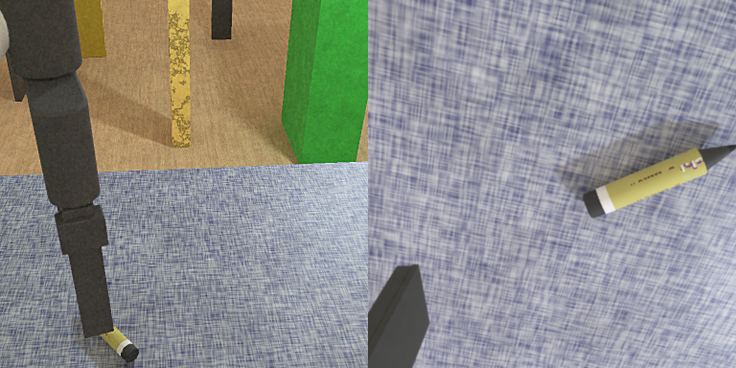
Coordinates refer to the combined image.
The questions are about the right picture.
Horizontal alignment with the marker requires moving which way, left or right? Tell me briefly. Right, I think.
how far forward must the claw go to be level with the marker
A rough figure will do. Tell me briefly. Something like 10 centimeters.
